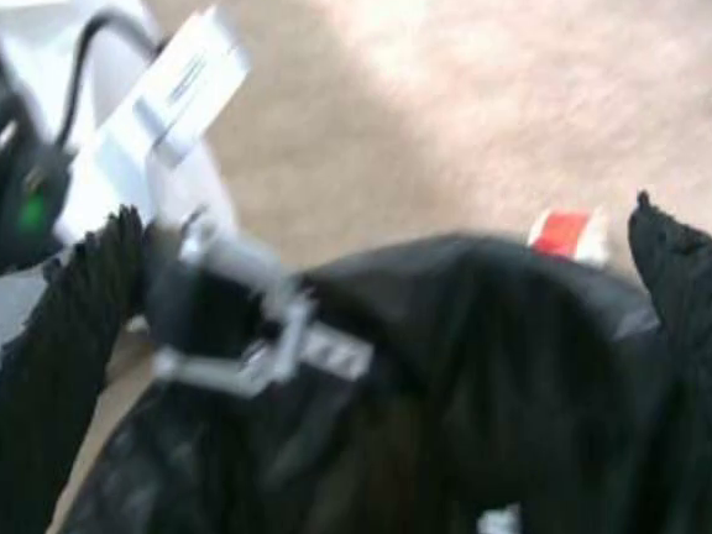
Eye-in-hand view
the point at (394, 393) depth (from camera) = 247 millimeters
camera depth of the point at (634, 92) = 1093 millimeters
the point at (513, 146) → the point at (394, 393) length = 821 millimeters
the point at (383, 169) depth value = 991 millimeters
estimated depth of the point at (362, 163) = 1008 millimeters
the point at (513, 146) depth value = 1006 millimeters
the point at (362, 163) ↔ the point at (582, 233) distance = 381 millimeters
